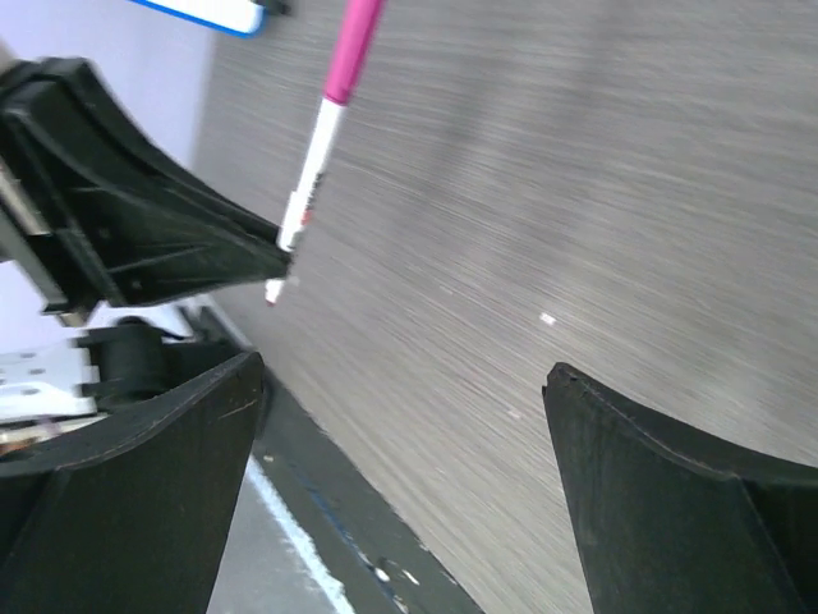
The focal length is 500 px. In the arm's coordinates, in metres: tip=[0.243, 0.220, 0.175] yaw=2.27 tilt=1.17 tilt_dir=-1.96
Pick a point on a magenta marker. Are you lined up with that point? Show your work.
Magenta marker: at (345, 64)
Where the gripper would land if lowered straight down: (628, 359)
Error right in the image ≈ -0.031 m
Error up in the image ≈ 0.107 m
Image right, in the arm's axes = (cos(yaw), sin(yaw)) = (cos(2.27), sin(2.27)) = (-0.644, 0.765)
Image up, in the arm's axes = (-sin(yaw), cos(yaw)) = (-0.765, -0.644)
Move = error right × image right + error up × image up = -0.031 × (-0.644, 0.765) + 0.107 × (-0.765, -0.644) = (-0.062, -0.093) m
Goal = tip + move = (0.243, 0.220) + (-0.062, -0.093) = (0.181, 0.127) m
Length of the move = √((-0.062)² + (-0.093)²) = 0.112 m
Lined up (within 0.02 m)? 0.112 ≥ 0.02, so no
